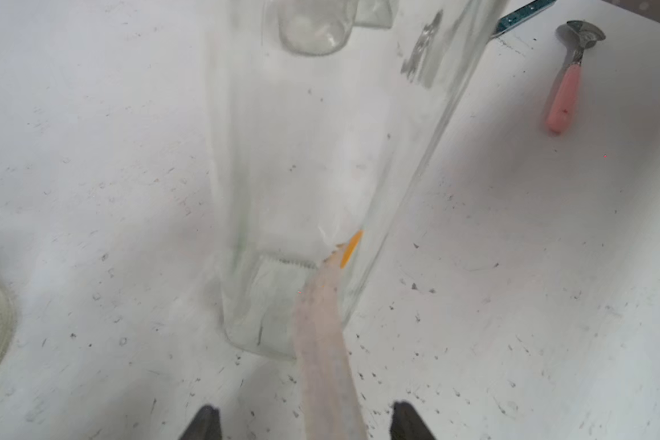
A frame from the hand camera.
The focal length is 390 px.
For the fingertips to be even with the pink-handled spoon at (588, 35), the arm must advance 0.327 meters.
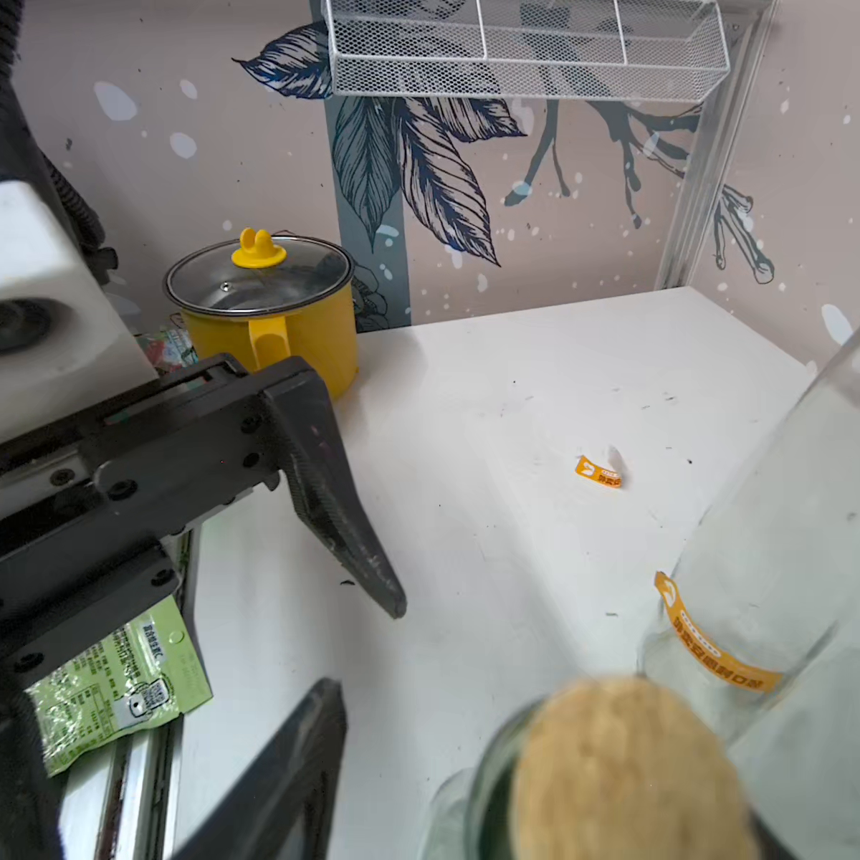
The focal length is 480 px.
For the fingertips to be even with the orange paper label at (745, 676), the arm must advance 0.101 meters.
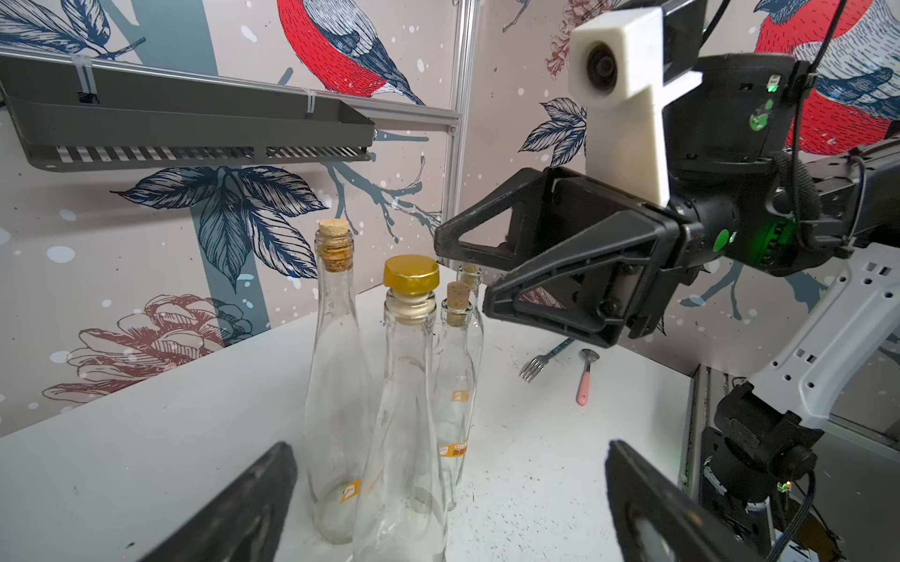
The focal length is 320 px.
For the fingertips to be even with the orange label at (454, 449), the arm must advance 0.159 meters.
